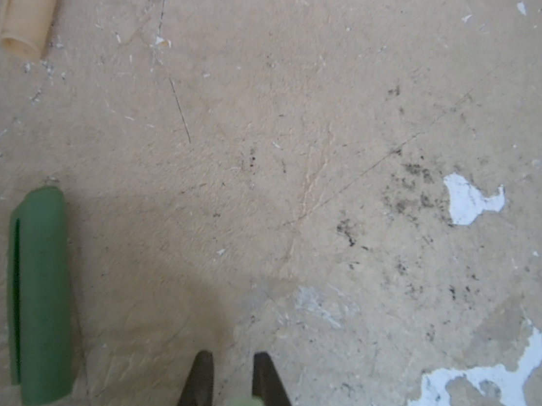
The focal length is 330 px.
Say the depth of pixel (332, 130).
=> approx. 14.0 cm
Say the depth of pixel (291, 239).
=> approx. 12.6 cm
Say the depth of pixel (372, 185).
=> approx. 14.0 cm
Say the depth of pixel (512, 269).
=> approx. 15.2 cm
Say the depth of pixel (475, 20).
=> approx. 17.5 cm
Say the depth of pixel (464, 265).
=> approx. 14.6 cm
